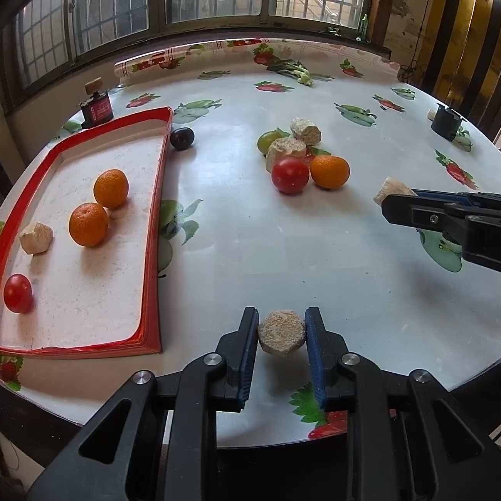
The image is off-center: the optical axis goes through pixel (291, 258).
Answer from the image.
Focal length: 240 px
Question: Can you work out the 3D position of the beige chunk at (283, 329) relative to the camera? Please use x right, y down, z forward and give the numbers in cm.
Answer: (0.1, 3.7, 11.0)

